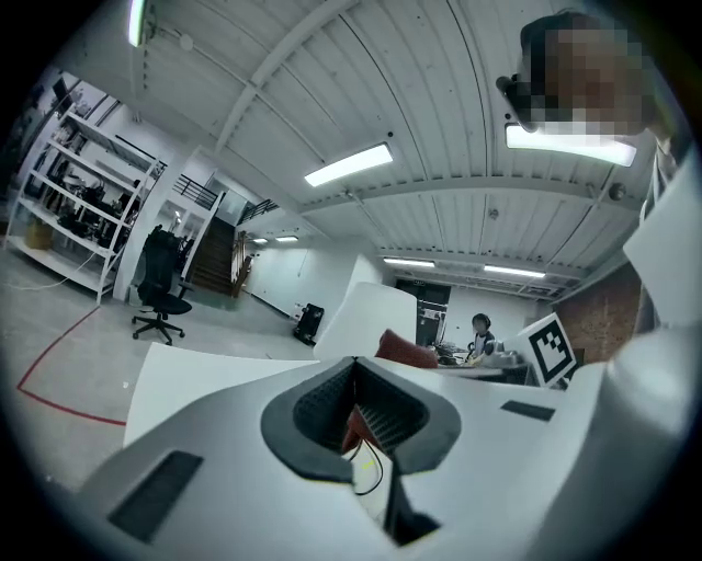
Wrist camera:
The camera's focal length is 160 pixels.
pixel (287, 237) observed depth (feet): 15.3
pixel (289, 302) observed depth (feet): 14.3
distant one of pixel (299, 300), pixel (415, 204): pixel (299, 300)
pixel (200, 266)/pixel (227, 334) farther from lens: pixel (200, 266)
est. distance pixel (289, 302) to pixel (287, 237) (feet): 6.4
pixel (211, 252) distance to camera (feet): 13.8
d(pixel (211, 252), pixel (299, 300)) (feet): 10.9
